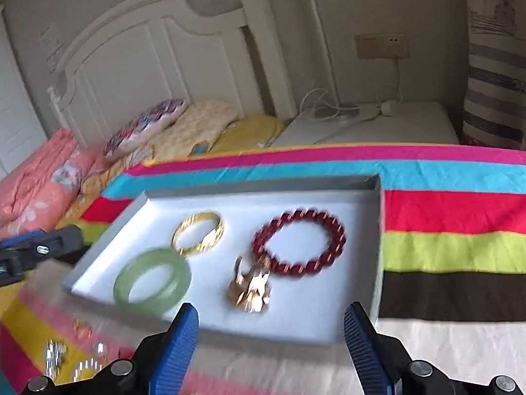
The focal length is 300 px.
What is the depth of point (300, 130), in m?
0.857
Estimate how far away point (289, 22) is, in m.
0.839
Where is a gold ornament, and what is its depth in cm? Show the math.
Location: (248, 289)
Edge pixels: (243, 311), (257, 263)
Span in the image = sqrt((257 - 243)^2 + (311 - 263)^2) = 50 px
Physical span ≈ 3.8 cm
Distance = focal length * physical span / span in the image = 300 * 3.8 / 50 = 22.8 cm
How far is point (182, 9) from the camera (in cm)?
86.6
